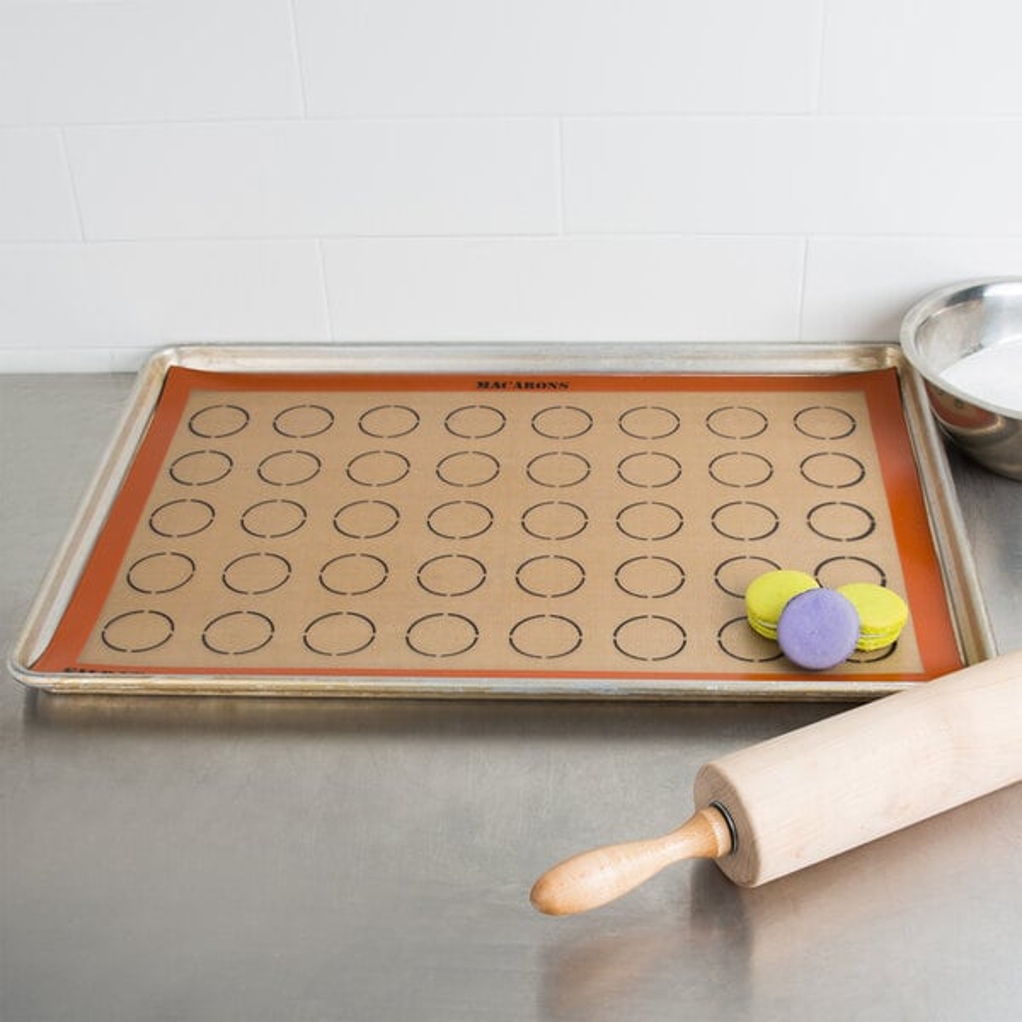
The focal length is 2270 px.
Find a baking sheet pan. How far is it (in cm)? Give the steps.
Position in the image: (501, 522)
Opposite edges: (65, 542), (951, 501)
Span in pixels = sqrt((951 - 65)^2 + (542 - 501)^2) = 887 px
Real span: about 62.4 cm
Distance = focal length * real span / span in pixels = 2270 * 62.4 / 887 = 159.7 cm
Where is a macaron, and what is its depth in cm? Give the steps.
Position in the image: (818, 629)
Opposite edges: (787, 656), (849, 600)
Span in pixels = sqrt((849 - 787)^2 + (656 - 600)^2) = 84 px
Real span: about 5.3 cm
Distance = focal length * real span / span in pixels = 2270 * 5.3 / 84 = 143.2 cm
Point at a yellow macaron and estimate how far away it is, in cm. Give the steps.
Position in the image: (774, 598)
Opposite edges: (750, 624), (799, 571)
Span in pixels = sqrt((799 - 750)^2 + (624 - 571)^2) = 72 px
Real span: about 4.7 cm
Distance = focal length * real span / span in pixels = 2270 * 4.7 / 72 = 148.2 cm
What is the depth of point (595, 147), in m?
1.67
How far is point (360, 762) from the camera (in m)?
1.43
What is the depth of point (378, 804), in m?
1.41
